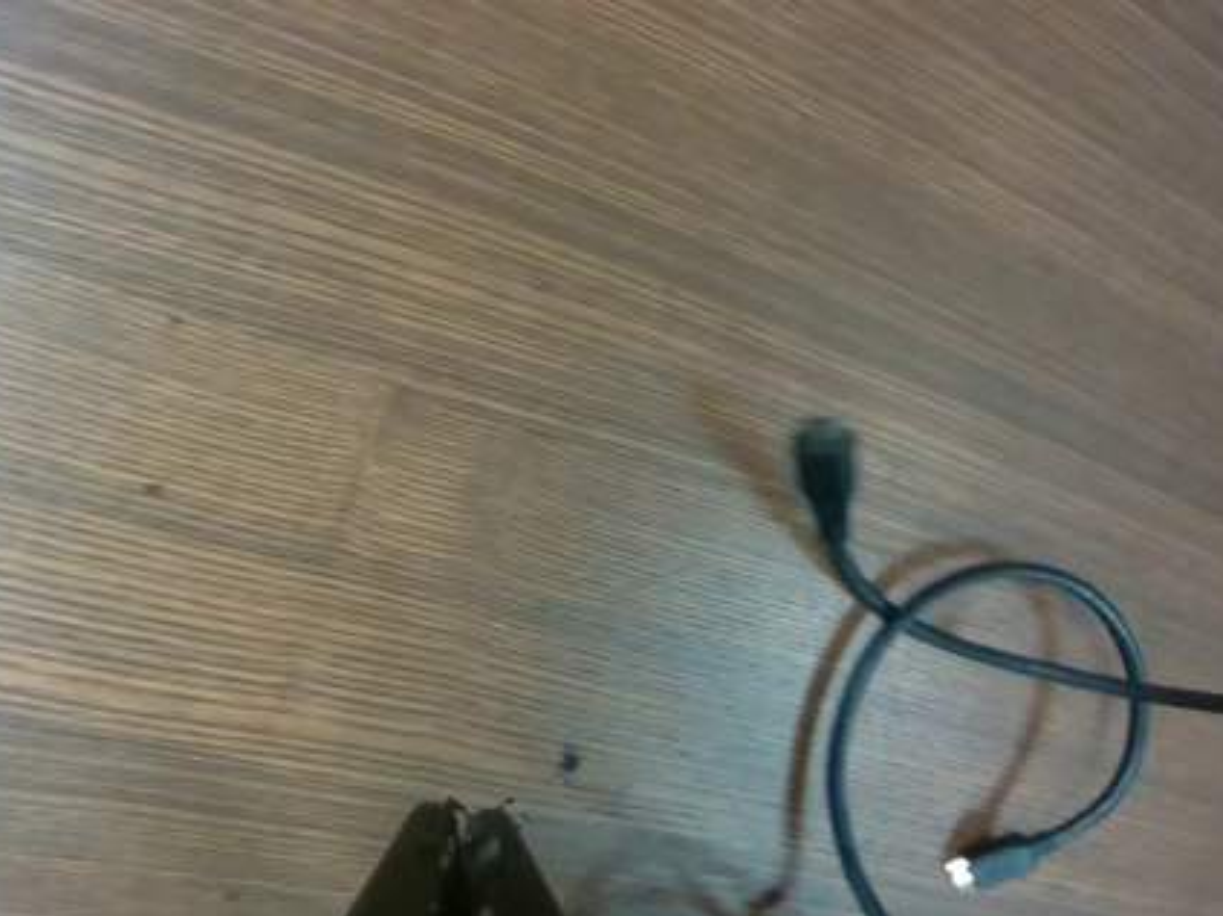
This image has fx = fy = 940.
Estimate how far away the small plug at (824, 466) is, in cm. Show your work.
True size ≈ 3.7 cm
Edge pixels: (824, 420), (824, 541)
Apparent size = 541 − 420 = 121 px
Depth = focal length × true size ÷ apparent size = 940 × 3.7 ÷ 121 = 28.7 cm
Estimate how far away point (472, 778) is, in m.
0.259
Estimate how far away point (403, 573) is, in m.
0.244
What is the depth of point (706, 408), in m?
0.265
